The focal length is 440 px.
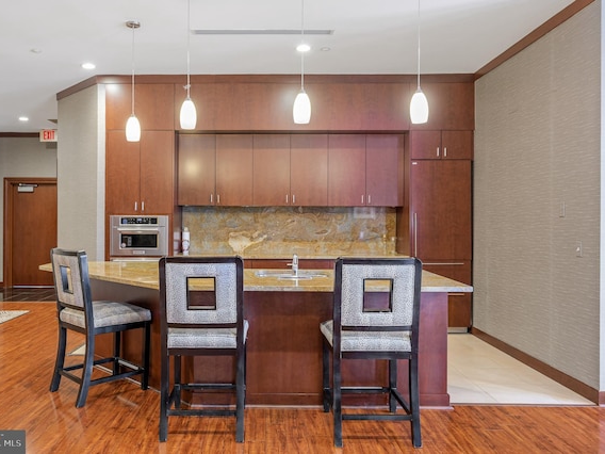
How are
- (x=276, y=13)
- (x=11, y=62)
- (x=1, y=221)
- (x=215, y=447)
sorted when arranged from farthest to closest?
(x=1, y=221)
(x=11, y=62)
(x=276, y=13)
(x=215, y=447)

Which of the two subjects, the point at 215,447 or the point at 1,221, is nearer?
the point at 215,447

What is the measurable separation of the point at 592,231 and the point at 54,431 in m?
3.62

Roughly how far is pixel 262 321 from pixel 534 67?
3161mm

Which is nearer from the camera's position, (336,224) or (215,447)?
(215,447)

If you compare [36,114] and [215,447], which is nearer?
[215,447]

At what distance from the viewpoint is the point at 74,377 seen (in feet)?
9.22

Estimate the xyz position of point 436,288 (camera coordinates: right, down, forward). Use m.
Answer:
(0.75, 0.34, 2.49)

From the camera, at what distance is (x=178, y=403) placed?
8.89 ft

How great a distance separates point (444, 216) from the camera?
4942mm

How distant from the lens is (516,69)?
162 inches

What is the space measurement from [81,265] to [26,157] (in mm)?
6465

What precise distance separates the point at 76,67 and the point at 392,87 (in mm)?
3398

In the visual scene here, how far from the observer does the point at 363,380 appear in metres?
2.83

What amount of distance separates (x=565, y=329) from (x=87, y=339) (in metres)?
3.37

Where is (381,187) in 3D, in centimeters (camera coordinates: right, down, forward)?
(91, -46, 509)

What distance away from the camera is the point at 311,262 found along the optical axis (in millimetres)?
4878

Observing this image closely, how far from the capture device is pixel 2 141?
7.83 metres

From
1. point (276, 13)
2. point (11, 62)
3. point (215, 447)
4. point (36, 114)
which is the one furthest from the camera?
point (36, 114)

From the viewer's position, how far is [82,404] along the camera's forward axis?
110 inches

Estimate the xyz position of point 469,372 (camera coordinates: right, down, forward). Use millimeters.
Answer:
(1356, 1183, 3619)

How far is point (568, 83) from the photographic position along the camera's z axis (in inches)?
132

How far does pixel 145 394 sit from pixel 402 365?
5.76 ft
